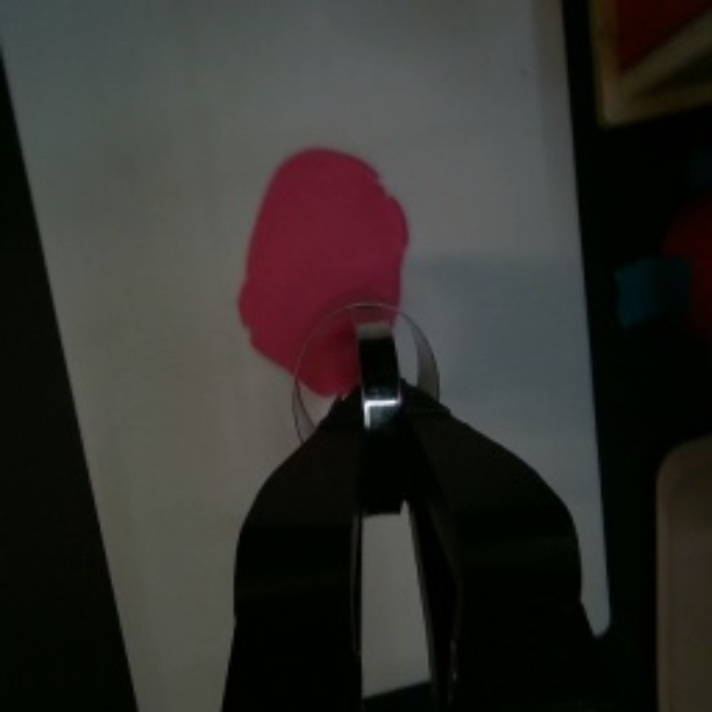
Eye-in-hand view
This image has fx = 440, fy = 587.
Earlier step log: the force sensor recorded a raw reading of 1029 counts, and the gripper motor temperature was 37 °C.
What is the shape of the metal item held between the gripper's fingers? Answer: A circular ring
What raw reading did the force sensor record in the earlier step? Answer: The force sensor recorded a raw reading of 1029 counts.
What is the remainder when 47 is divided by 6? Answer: The remainder is 5.
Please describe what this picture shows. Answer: A dark gripper holds a thin, shiny metal ring over a flattened pink piece of dough-like material on a white board.
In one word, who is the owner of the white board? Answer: Unknown
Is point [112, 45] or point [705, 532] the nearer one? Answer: point [112, 45]
